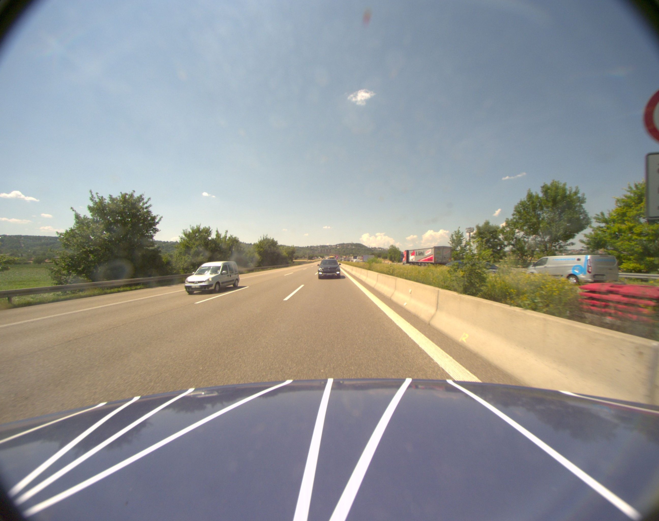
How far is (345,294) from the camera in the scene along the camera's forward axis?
11.3m

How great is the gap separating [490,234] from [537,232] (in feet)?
29.9

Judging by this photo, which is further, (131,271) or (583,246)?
(583,246)

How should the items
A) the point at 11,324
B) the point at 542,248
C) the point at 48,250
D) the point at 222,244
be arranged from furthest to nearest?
the point at 222,244 > the point at 542,248 > the point at 48,250 > the point at 11,324

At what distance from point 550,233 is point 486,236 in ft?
36.3

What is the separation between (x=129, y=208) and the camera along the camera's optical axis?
1874 cm

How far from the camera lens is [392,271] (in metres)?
12.0

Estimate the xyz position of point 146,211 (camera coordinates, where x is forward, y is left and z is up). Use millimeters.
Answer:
(20195, 16057, 4486)

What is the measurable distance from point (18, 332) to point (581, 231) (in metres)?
42.7

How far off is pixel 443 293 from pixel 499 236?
1499 inches

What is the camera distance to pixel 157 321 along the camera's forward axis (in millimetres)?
7100

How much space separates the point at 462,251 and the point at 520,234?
1368cm

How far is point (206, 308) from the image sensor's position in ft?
29.7

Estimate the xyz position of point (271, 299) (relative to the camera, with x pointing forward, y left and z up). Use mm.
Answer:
(10420, 2687, -1654)

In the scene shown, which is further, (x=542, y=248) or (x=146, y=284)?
(x=542, y=248)

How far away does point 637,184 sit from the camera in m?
18.8

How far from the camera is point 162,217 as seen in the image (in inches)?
843

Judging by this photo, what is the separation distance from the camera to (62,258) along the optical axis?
16338mm

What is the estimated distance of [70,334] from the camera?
603cm

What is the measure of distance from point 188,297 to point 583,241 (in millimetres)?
32793

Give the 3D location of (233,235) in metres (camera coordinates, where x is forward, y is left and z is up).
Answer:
(41.74, 17.49, 4.96)

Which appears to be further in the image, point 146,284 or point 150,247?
point 150,247

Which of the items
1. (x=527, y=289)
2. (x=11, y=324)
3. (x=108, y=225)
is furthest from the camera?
(x=108, y=225)
